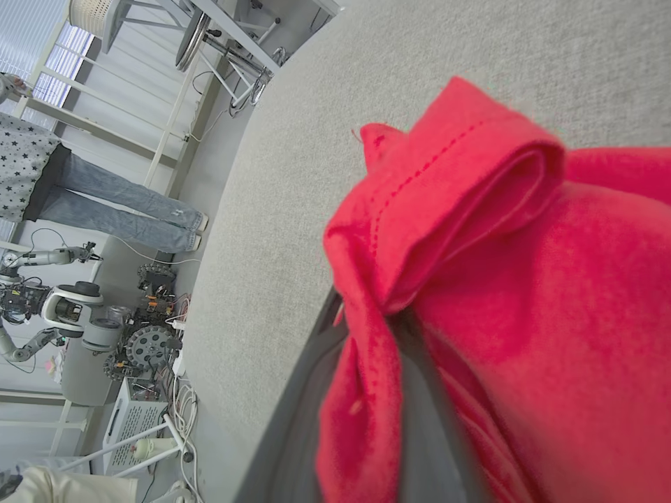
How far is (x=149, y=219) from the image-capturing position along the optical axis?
2112 millimetres

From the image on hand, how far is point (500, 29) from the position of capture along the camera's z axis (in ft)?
0.58

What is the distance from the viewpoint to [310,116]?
347 millimetres

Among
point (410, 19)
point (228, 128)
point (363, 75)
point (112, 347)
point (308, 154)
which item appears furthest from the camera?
point (228, 128)

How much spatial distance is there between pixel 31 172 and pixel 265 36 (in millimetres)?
1558

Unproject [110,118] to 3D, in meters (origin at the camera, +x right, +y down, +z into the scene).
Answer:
(-1.813, -1.073, 2.789)

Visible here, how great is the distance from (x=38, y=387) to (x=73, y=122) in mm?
2046

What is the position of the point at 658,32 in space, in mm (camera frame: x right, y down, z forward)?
(120, -82, 115)

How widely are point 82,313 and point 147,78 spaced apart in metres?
2.01

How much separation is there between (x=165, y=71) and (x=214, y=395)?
3289 mm

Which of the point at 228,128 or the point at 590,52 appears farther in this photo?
the point at 228,128

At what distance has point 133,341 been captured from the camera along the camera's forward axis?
2.05m

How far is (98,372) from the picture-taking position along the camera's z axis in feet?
6.81

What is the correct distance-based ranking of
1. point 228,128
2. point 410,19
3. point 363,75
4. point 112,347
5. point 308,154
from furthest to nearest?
1. point 228,128
2. point 112,347
3. point 308,154
4. point 363,75
5. point 410,19

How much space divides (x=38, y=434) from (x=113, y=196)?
2.12 metres

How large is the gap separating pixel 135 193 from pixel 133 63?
1.49 meters

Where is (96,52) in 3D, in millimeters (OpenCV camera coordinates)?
(-1846, -1540, 2649)

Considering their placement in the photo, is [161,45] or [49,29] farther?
[161,45]

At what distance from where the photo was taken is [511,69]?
16.4 centimetres

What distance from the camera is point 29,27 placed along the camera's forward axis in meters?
2.38

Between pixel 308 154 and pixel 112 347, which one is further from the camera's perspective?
pixel 112 347

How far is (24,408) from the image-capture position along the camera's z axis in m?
2.62

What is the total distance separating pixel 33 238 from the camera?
2.42 m
